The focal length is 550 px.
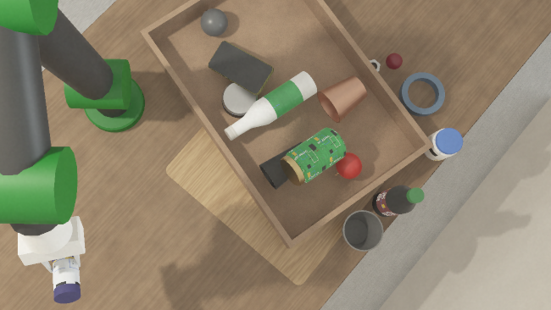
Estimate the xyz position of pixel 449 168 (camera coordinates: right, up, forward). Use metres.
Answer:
(0.643, -0.048, 2.071)

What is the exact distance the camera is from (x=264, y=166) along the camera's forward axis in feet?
4.071

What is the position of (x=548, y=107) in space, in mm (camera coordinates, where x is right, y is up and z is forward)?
(1003, 173, 2062)

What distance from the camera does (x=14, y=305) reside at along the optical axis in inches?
47.77

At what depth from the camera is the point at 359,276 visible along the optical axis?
1.980 meters

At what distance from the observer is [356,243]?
1.287m

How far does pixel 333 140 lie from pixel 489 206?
0.849m

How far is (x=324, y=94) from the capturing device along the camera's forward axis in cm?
126.0

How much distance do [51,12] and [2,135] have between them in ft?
0.533

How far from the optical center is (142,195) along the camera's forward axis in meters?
1.274

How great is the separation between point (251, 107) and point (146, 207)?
33.5 centimetres

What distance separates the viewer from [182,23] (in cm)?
133.4

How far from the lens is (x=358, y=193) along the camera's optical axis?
1234mm

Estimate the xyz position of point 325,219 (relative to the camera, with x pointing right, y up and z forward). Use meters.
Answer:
(0.108, -0.142, 1.219)

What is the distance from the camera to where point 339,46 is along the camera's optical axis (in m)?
1.354

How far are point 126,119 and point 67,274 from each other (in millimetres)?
452
